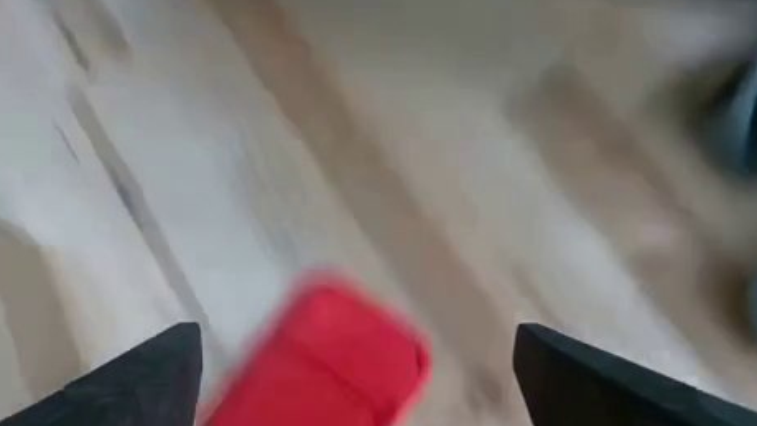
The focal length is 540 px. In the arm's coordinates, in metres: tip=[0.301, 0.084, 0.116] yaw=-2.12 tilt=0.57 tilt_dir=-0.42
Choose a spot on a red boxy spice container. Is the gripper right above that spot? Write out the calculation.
Red boxy spice container: pixel (316, 398)
Where the gripper would land: (361, 352)
Gap right in the image ~ -0.013 m
Gap up in the image ~ -0.013 m
Image right, in the arm's axes = (cos(yaw), sin(yaw)) = (cos(-2.12), sin(-2.12)) = (-0.522, -0.853)
Image up, in the arm's axes = (-sin(yaw), cos(yaw)) = (0.853, -0.522)
Move = gap right * image right + gap up * image up = -0.013 * (-0.522, -0.853) + (-0.013) * (0.853, -0.522) = (-0.004, 0.018) m
New position = tip + move = (0.301, 0.084) + (-0.004, 0.018) = (0.297, 0.102) m
Distance to move = sqrt((-0.004)**2 + 0.018**2) = 0.018 m
Lined up (within 0.02 m)? 0.018 < 0.02, so yes
